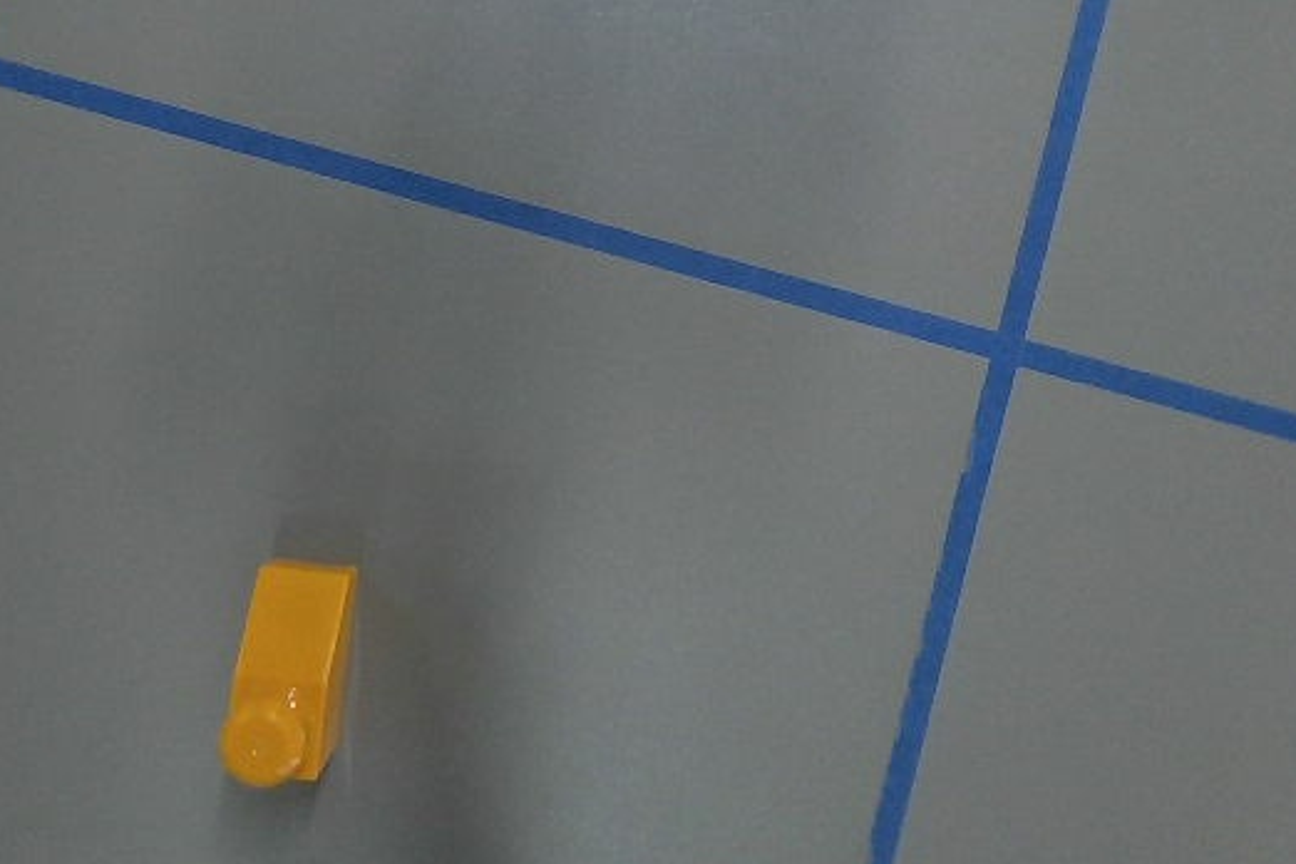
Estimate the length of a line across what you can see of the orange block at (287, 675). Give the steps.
True size ≈ 7.0 cm
Endpoints: (276, 783), (299, 561)
Size in pixels = sqrt((299 - 276)^2 + (783 - 561)^2) = 223 px
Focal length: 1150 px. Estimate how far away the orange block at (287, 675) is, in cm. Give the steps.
Depth = focal length * true size / size in pixels = 1150 * 7.0 / 223 = 36.1 cm
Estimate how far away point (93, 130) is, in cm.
42.4
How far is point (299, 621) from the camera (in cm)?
38.1
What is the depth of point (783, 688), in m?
0.404
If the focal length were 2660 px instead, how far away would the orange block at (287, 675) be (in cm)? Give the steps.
Depth = focal length * true size / size in pixels = 2660 * 7.0 / 223 = 83.5 cm
